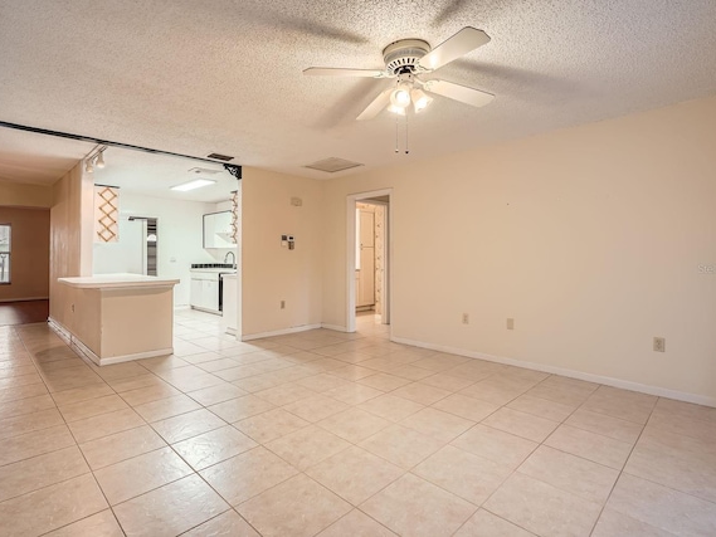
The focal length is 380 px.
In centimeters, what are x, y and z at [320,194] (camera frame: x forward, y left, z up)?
(599, 61, 118)

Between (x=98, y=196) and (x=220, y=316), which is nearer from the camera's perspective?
(x=98, y=196)

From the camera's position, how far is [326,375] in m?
3.57

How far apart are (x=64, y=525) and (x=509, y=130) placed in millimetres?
4124

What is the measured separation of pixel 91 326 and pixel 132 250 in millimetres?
4023

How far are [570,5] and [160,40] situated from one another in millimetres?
2158

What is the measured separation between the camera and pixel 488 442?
7.61 feet

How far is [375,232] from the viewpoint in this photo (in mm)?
7820

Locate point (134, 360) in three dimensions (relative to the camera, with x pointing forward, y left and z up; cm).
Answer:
(396, 240, -98)

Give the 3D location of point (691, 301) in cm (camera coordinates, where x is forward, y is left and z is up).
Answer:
(302, -259, -25)

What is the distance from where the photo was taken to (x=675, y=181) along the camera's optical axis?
3.06m

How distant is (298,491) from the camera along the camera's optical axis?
1801 millimetres

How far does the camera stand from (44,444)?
218 cm

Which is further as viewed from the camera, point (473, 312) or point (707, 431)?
point (473, 312)

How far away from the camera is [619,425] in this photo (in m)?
2.57

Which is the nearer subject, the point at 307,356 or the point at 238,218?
the point at 307,356

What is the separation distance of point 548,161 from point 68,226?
6282mm

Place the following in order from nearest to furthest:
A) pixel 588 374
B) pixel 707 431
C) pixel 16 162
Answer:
pixel 707 431 < pixel 588 374 < pixel 16 162

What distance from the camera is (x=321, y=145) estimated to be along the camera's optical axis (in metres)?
4.10

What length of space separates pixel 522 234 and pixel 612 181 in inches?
33.8

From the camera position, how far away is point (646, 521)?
1.65 meters

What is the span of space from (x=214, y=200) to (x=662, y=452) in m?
7.96

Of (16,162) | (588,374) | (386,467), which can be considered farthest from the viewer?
(16,162)
